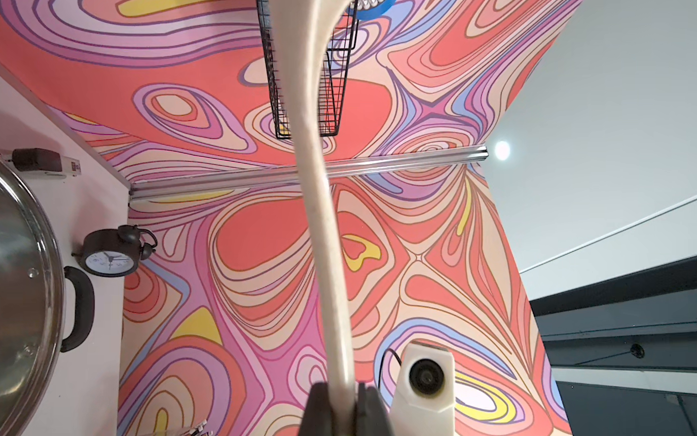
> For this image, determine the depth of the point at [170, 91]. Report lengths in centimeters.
61.5 cm
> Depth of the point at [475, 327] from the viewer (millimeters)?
837 mm
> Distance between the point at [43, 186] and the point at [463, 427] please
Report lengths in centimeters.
89.9 cm
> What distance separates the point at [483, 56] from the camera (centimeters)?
69.2 cm
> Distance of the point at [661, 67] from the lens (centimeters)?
131.4 cm
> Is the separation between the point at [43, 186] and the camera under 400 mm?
no
